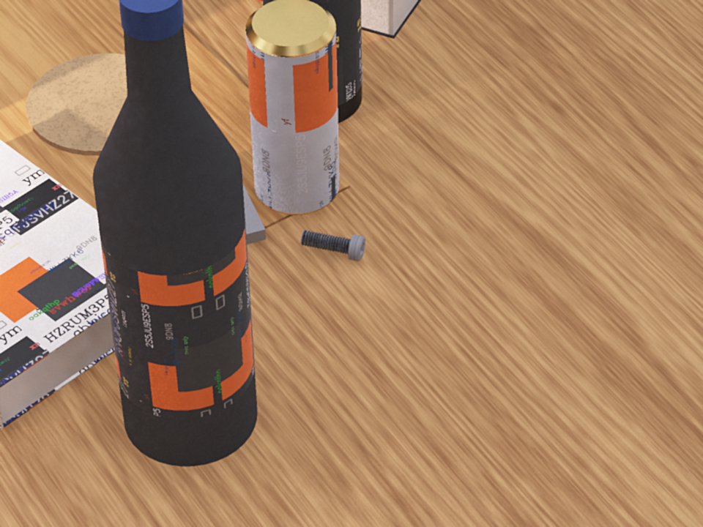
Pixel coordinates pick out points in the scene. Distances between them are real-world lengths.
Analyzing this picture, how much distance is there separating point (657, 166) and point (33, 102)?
40.6cm

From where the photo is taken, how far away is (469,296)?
1323 mm

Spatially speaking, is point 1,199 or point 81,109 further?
point 81,109

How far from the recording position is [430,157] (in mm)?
1412

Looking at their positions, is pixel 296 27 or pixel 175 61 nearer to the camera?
pixel 175 61

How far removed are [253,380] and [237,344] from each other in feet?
0.164

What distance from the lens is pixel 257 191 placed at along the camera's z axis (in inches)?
54.12

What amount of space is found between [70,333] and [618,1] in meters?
0.487

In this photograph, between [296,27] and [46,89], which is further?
[46,89]

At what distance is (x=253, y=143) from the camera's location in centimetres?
134.9

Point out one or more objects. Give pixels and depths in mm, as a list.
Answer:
- bottle [175,255]: 1117 mm
- can [294,105]: 1305 mm

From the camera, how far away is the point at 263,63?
128.9cm

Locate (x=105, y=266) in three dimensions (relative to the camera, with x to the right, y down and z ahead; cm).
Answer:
(-12.8, 0.1, 115.3)

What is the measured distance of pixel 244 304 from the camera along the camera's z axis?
3.862ft

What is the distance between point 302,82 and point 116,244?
0.701 feet

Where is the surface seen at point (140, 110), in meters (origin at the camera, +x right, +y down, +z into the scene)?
(-0.103, -0.075, 1.081)

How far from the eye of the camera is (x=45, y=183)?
4.422 ft

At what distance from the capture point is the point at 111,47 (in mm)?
1492
